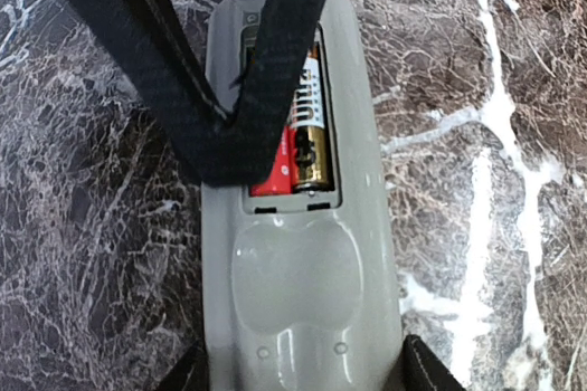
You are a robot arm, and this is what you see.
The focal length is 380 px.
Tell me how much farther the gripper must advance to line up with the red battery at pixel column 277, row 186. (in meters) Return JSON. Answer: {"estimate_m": 0.019}
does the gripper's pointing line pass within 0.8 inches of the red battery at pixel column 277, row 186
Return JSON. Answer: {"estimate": false}
